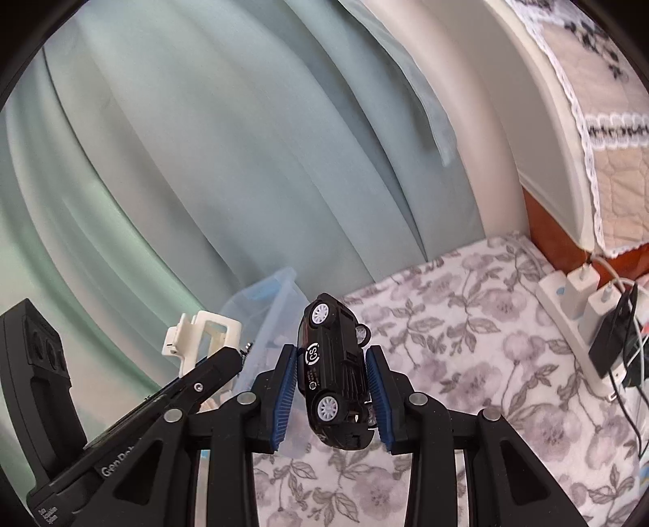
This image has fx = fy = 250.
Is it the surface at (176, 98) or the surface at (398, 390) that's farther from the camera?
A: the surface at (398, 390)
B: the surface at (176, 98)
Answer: B
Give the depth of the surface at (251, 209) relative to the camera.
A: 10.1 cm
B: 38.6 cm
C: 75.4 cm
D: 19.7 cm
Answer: B
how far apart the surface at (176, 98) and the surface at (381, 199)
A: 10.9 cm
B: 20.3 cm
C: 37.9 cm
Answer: C
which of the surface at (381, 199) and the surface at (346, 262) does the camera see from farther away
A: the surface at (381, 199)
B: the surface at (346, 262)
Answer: B
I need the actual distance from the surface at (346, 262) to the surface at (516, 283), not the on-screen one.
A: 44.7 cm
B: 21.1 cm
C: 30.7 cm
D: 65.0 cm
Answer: C
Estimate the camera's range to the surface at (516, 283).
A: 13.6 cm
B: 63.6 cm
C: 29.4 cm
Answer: C
